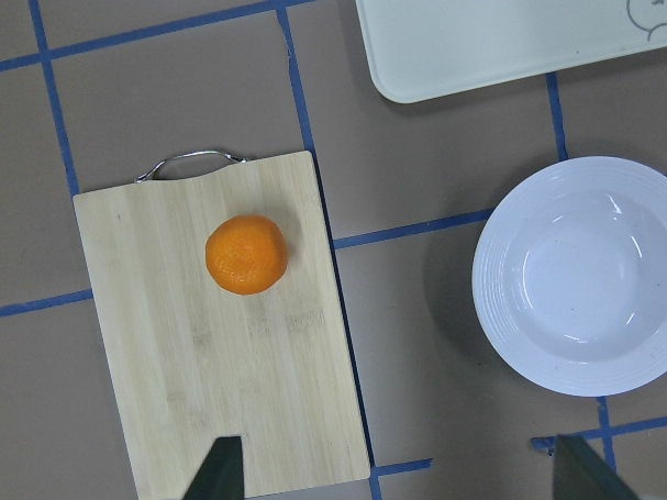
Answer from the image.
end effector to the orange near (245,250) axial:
10.9 inches
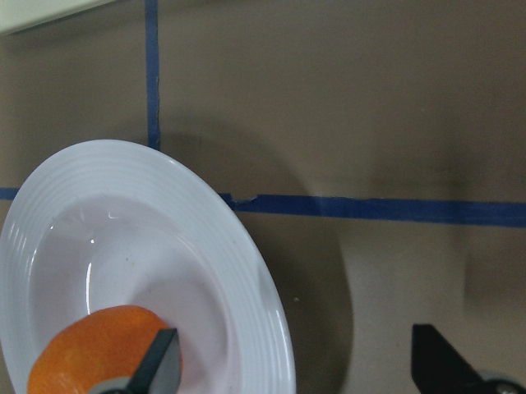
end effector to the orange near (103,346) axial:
0.5 inches
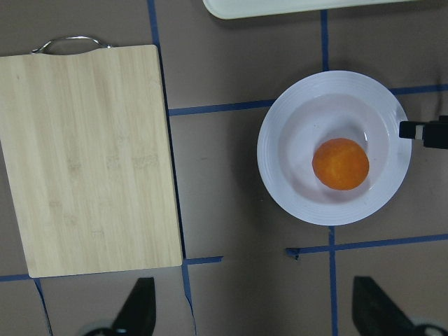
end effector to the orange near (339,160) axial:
10.9 inches
